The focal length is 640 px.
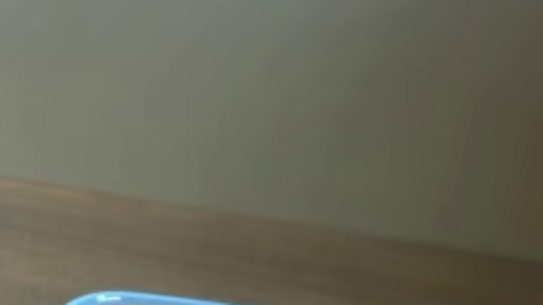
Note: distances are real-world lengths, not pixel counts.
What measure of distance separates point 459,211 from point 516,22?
19.1 centimetres

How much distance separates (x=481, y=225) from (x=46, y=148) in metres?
0.455

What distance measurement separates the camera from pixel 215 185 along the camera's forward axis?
2.091 feet

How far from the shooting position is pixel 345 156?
65.2 centimetres

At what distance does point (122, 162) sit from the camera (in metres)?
0.611

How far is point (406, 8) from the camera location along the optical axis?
0.612m

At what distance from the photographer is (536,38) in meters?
0.646

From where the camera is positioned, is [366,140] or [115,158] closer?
[115,158]

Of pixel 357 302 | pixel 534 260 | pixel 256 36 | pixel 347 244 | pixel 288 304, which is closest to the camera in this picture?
pixel 288 304

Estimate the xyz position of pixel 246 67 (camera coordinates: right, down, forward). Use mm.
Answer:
(-25, -77, 602)

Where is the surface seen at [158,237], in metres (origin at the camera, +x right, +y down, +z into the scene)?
(-0.102, 0.076, 0.562)

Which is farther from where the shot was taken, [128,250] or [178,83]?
[178,83]

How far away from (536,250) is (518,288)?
0.300 ft

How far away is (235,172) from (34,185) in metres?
0.197

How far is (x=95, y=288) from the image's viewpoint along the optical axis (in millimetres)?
457

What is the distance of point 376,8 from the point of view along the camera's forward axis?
1.991 feet

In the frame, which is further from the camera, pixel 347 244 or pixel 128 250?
pixel 347 244

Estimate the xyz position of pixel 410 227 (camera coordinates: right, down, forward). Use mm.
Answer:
(142, 79, 694)

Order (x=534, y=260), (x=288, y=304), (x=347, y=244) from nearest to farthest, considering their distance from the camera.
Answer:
(x=288, y=304), (x=347, y=244), (x=534, y=260)

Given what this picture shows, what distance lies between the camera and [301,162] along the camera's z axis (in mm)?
646

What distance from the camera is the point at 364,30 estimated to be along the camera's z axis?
0.612 meters

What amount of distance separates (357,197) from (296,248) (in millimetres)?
98

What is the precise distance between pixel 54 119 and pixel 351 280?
12.25 inches
